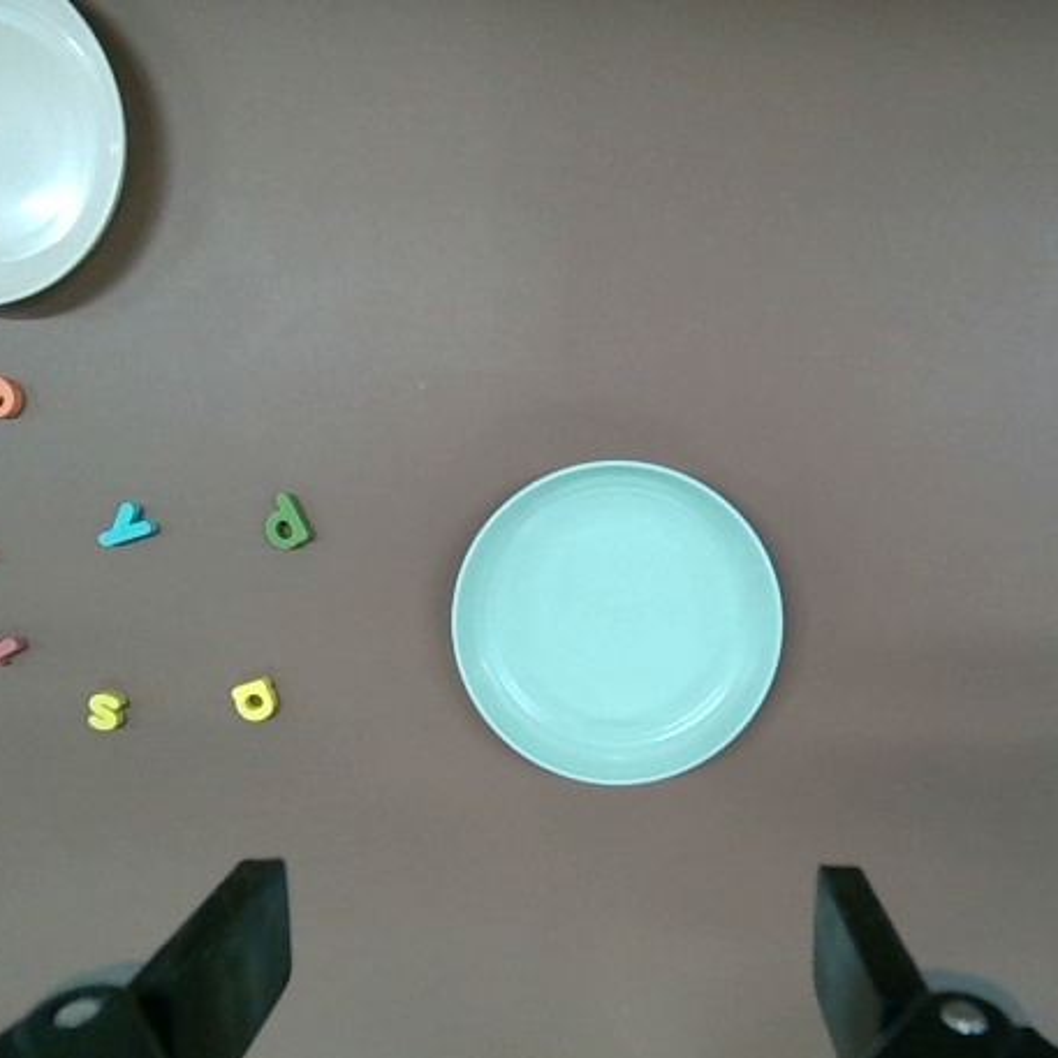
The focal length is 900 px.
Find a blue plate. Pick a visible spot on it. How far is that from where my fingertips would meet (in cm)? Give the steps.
Where the fingertips would meet: at (560, 885), depth ~ 16.4 cm
Blue plate: at (616, 596), depth ~ 55.6 cm
Forward = object depth - fingertip depth = 55.6 - 16.4 = 39.2 cm
Right of the fingertips ~ 0.9 cm
Down from the fingertips ~ -3.7 cm
Total distance = sqrt(forward**2 + right**2 + down**2) = sqrt(39.2**2 + 0.9**2 + (-3.7)**2) = 39.4 cm
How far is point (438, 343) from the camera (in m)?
0.543
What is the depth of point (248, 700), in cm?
57.8
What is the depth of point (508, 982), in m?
0.601
